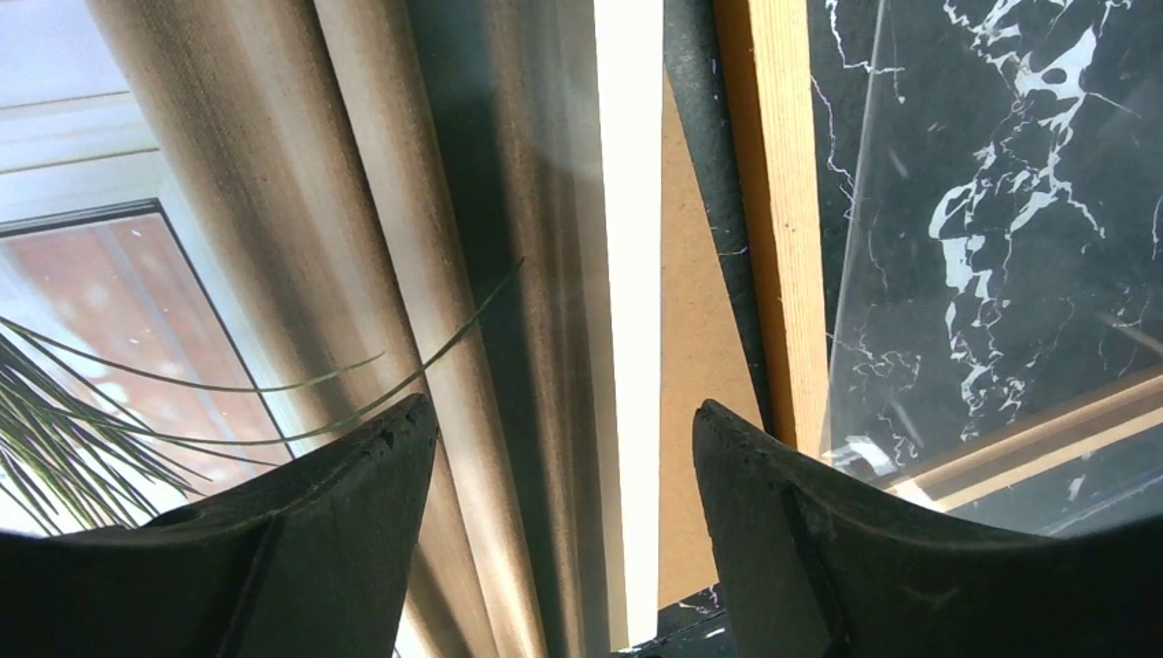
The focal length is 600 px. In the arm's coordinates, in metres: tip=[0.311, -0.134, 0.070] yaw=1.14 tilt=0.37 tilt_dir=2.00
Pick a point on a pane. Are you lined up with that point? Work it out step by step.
Pane: pixel (99, 284)
Where the gripper would land: (526, 308)
Offset right in the image ≈ -0.112 m
Offset up in the image ≈ 0.023 m
Image right, in the arm's axes = (cos(yaw), sin(yaw)) = (cos(1.14), sin(1.14)) = (0.418, 0.909)
Image up, in the arm's axes = (-sin(yaw), cos(yaw)) = (-0.909, 0.418)
Move = offset right × image right + offset up × image up = -0.112 × (0.418, 0.909) + 0.023 × (-0.909, 0.418) = (-0.068, -0.092) m
Target = tip + move = (0.311, -0.134) + (-0.068, -0.092) = (0.243, -0.226) m
Length of the move = √((-0.068)² + (-0.092)²) = 0.114 m
Lined up (within 0.02 m)? 0.114 ≥ 0.02, so no
